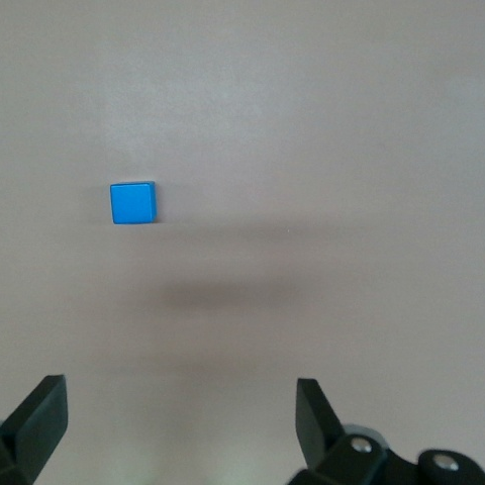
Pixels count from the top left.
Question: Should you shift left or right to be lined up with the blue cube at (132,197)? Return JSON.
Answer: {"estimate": "left"}

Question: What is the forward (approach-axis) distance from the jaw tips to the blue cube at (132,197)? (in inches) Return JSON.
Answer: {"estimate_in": 13.1}

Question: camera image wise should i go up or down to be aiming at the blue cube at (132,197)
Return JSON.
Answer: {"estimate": "up"}

